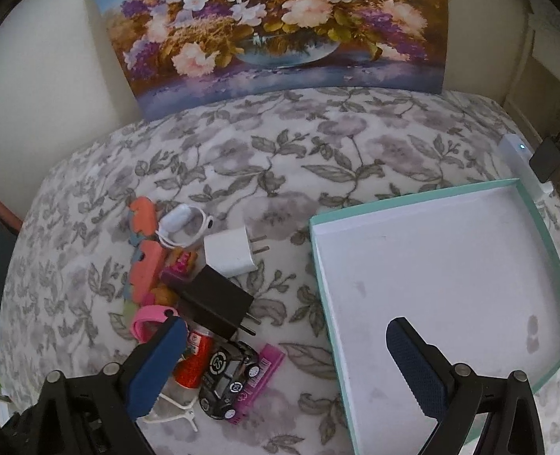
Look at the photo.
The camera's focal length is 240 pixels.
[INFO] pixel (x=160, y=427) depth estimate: 15.3 cm
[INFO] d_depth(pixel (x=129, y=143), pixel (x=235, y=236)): 18.3 cm
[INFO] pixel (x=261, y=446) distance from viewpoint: 14.0 cm
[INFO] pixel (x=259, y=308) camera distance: 20.4 cm
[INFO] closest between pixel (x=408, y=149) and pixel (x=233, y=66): pixel (x=408, y=149)
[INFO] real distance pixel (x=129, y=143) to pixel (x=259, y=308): 42.4 cm
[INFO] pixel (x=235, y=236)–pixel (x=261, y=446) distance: 19.2 cm
